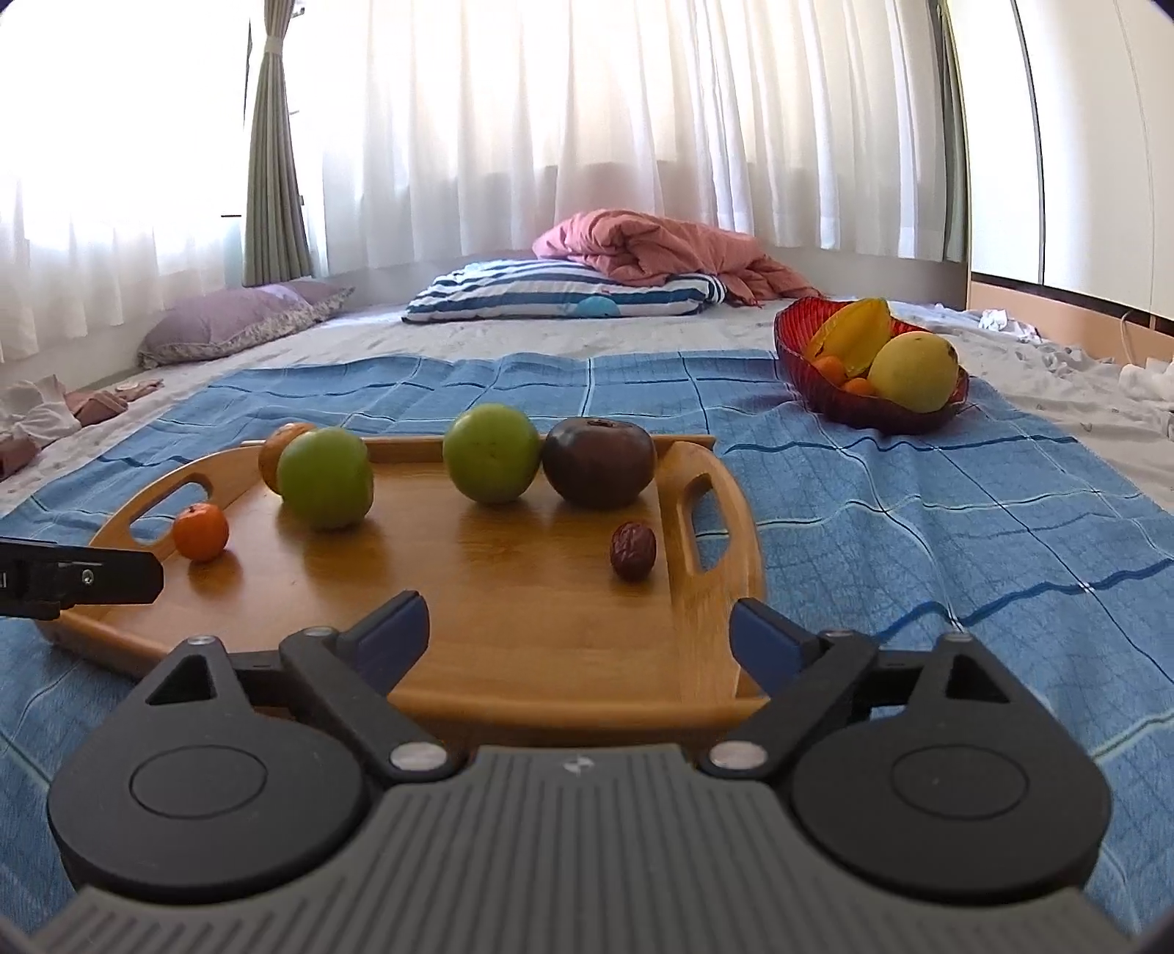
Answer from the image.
> Teleop here, how wide is the wrinkled red date so I can set the jaws?
2.1 cm
> Which lies at a shorter distance from the camera: the dark purple-brown fruit or the wrinkled red date?
The wrinkled red date
> From the camera, how far is the blue checked cloth?
27.6 cm
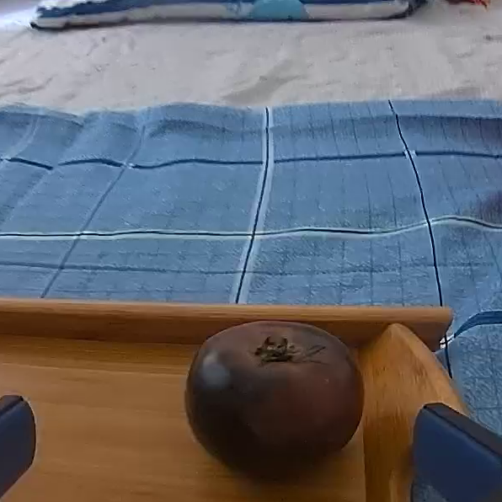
> Teleop here, how wide is the dark purple fruit so I can set the jaws?
6.2 cm
> Which lies at a shorter distance from the camera: the dark purple fruit or the blue checked cloth?
The dark purple fruit
